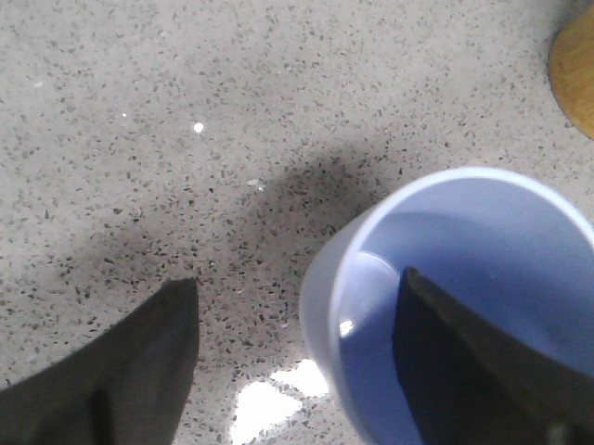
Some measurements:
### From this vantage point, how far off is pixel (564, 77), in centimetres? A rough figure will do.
24 centimetres.

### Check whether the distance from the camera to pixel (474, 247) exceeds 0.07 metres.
Yes.

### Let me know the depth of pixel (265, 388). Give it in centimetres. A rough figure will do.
Approximately 20 centimetres.

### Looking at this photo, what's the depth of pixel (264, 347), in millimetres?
Approximately 202 millimetres.

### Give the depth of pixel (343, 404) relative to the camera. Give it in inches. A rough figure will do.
4 inches from the camera.

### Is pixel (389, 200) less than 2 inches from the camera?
No.

